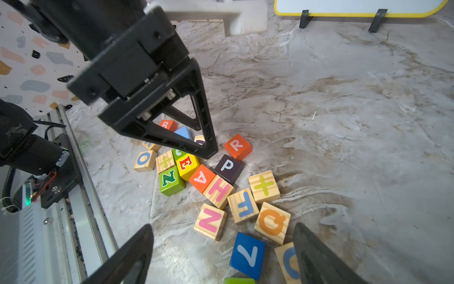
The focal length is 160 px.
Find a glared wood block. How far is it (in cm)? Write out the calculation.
Pixel: (211, 217)
Opposite edges: (197, 216), (223, 227)
Span in pixels = sqrt((223 - 197)^2 + (227 - 216)^2) = 28 px
True span ≈ 3.2 cm
Distance from the camera = focal length * true span / span in pixels = 160 * 3.2 / 28 = 18.3 cm
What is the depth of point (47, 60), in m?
0.48
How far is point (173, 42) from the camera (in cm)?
9.7
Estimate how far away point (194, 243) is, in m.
0.19
